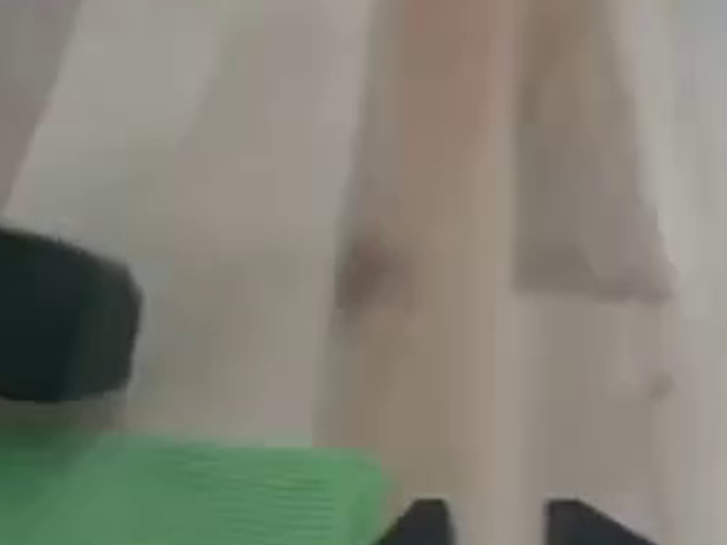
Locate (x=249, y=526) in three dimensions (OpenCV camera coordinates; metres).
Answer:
(-0.024, 0.053, 0.193)

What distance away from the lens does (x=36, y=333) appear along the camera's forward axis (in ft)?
0.57

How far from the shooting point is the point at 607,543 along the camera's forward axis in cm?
8.7

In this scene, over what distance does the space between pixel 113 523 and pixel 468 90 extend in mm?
160

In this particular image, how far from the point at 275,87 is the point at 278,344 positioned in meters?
0.09

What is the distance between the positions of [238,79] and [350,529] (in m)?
0.15

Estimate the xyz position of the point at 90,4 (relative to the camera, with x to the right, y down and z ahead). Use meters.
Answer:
(-0.084, -0.083, 0.304)

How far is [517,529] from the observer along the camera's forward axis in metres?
0.19

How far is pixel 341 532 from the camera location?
0.19m

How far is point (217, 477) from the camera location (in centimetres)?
20.0

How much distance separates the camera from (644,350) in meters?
0.22

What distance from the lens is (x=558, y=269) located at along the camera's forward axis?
0.24m

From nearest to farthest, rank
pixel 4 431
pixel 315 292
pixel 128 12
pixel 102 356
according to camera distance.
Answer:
pixel 102 356, pixel 4 431, pixel 315 292, pixel 128 12

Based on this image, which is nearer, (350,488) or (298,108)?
(350,488)

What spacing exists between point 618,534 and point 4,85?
0.24 metres

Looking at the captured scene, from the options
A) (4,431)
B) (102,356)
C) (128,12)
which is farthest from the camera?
(128,12)

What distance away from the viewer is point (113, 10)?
30.2 cm

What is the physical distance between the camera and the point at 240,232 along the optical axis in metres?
0.24

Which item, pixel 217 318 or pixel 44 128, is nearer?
pixel 217 318

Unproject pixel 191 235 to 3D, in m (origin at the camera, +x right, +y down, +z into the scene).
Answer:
(-0.044, -0.009, 0.244)

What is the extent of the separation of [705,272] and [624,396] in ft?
0.15

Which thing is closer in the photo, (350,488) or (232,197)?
(350,488)

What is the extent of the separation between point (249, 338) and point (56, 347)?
0.194ft
